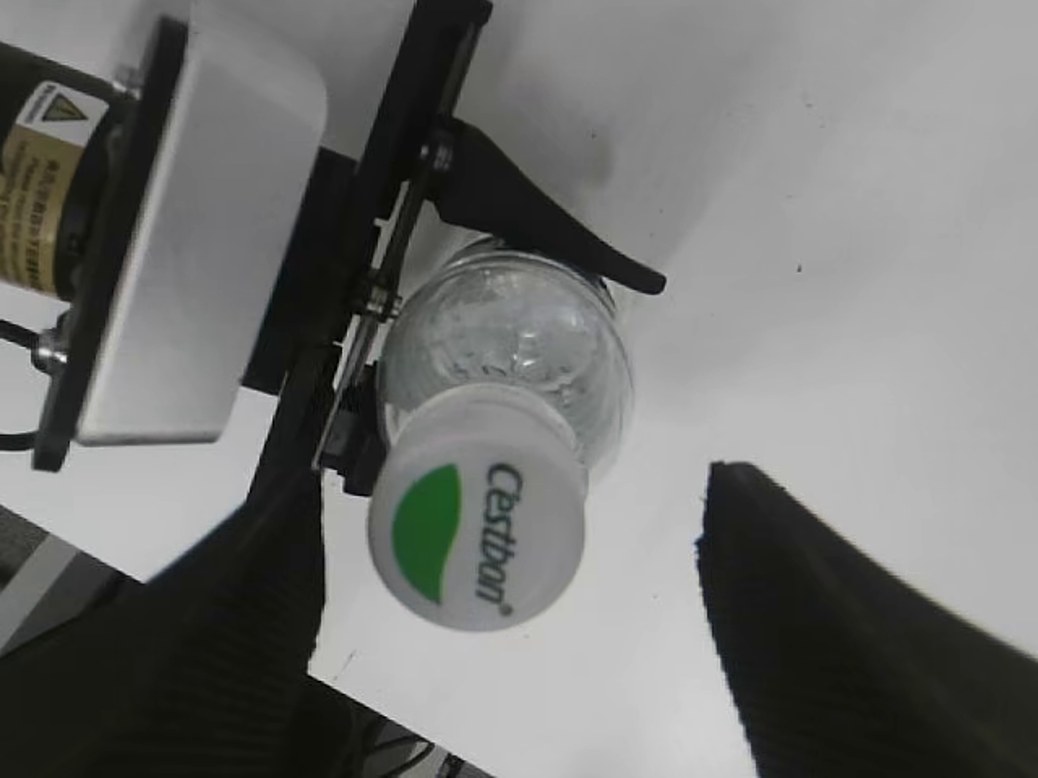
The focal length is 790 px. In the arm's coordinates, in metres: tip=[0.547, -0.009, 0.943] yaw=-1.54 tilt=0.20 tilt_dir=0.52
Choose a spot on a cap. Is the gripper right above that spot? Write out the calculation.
Cap: pixel (474, 524)
Going straight down, the gripper lands at: (515, 525)
Offset right in the picture: about -0.005 m
Offset up in the picture: about 0.005 m
Picture right, in the arm's axes = (cos(yaw), sin(yaw)) = (cos(-1.54), sin(-1.54)) = (0.031, -1.000)
Picture up, in the arm's axes = (-sin(yaw), cos(yaw)) = (1.000, 0.031)
Move = offset right * picture right + offset up * picture up = -0.005 * (0.031, -1.000) + 0.005 * (1.000, 0.031) = (0.005, 0.005) m
Target = tip + move = (0.547, -0.009) + (0.005, 0.005) = (0.552, -0.004) m
Distance to move = sqrt(0.005^2 + 0.005^2) = 0.007 m
Lined up (within 0.02 m)? 0.007 < 0.02, so yes
